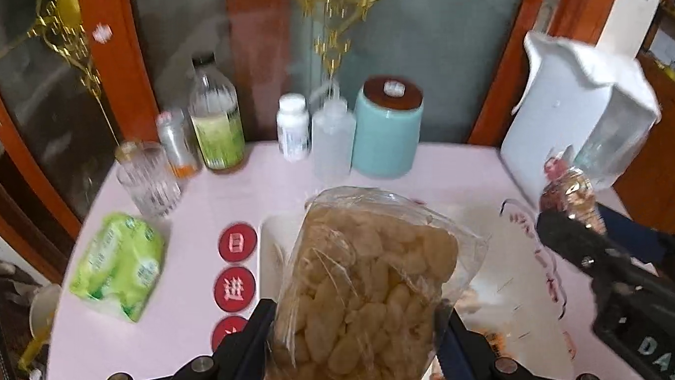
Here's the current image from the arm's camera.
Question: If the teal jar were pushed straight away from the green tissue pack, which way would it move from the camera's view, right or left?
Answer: right

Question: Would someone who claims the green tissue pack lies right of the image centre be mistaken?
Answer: yes

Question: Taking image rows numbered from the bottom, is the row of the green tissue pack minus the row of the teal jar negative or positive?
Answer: negative

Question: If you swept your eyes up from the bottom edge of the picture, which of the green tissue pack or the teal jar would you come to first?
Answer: the green tissue pack

